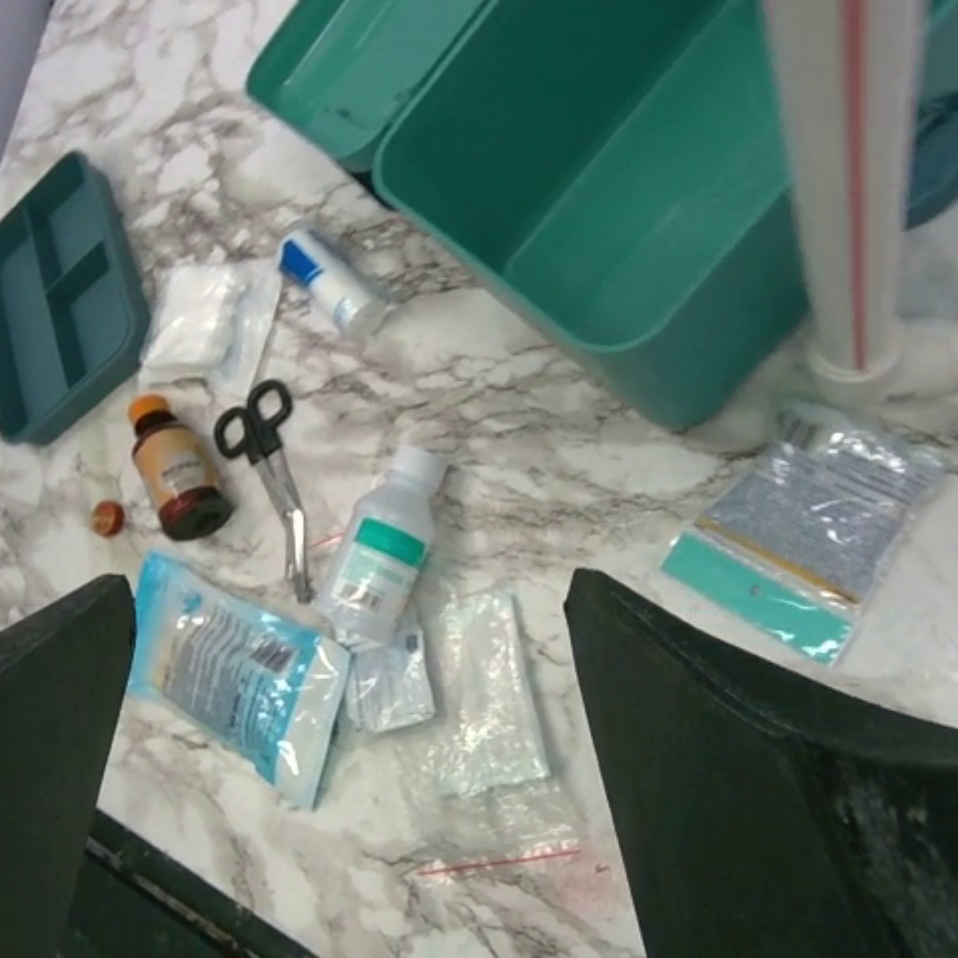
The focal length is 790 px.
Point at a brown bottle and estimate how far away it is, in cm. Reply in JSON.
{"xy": [172, 464], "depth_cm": 48.5}
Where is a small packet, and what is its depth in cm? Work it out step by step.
Pixel: (258, 677)
Endpoints: (206, 728), (264, 610)
Size in pixels = sqrt((264 - 206)**2 + (728 - 610)**2) = 131 px
Physical size ~ 8.0 cm
Distance = focal length * physical size / size in pixels = 790 * 8.0 / 131 = 48.2 cm
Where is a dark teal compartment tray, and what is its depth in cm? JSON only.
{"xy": [62, 310], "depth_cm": 63.0}
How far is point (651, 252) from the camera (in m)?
0.40
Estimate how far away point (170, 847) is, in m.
0.48
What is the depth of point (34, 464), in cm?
62.4
